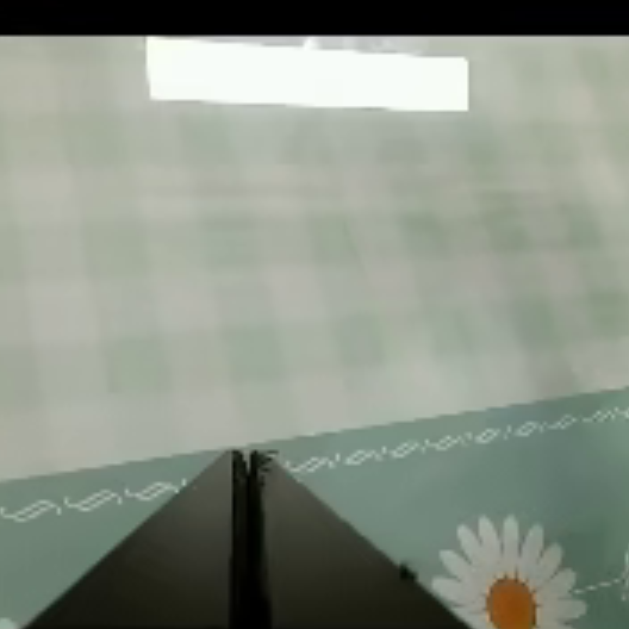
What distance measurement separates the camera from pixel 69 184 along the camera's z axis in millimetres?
534

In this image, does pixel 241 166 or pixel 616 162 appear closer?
pixel 241 166

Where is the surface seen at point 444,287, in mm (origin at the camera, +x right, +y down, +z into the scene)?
(94, -19, 629)

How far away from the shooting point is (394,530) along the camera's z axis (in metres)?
0.540

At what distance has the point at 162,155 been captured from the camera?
0.570m

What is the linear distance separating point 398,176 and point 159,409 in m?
0.265

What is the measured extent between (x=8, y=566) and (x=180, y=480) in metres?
0.106

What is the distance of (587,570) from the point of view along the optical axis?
59.2 cm

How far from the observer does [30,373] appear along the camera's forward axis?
478 mm

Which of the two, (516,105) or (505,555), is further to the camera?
(516,105)

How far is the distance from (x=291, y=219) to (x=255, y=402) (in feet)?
0.448

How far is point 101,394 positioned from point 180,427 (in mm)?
50

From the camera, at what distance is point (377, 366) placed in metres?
0.580

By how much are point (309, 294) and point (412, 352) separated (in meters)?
0.083

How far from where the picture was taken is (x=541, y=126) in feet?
2.408

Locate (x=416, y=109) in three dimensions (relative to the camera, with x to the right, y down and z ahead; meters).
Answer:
(0.079, -0.160, 0.683)

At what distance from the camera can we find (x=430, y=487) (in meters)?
0.563

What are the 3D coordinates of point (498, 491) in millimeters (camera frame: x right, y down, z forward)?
(124, 120, 585)

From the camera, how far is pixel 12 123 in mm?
533

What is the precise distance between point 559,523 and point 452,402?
112 mm
